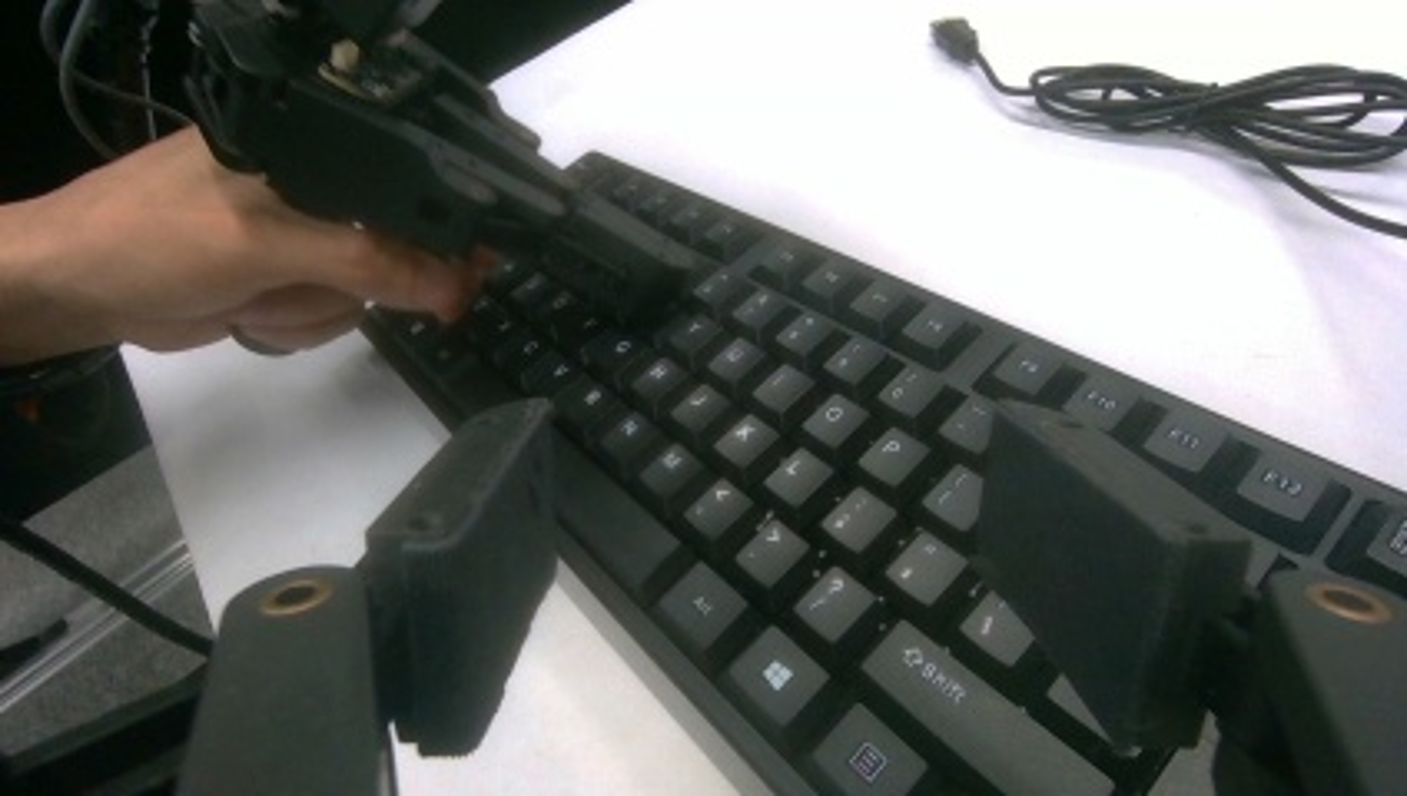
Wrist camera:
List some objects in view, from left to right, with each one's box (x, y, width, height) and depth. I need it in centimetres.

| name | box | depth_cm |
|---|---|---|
| black computer keyboard | [365, 156, 1042, 640] | 17.7 |
| coiled black USB cable | [932, 20, 475, 219] | 23.6 |

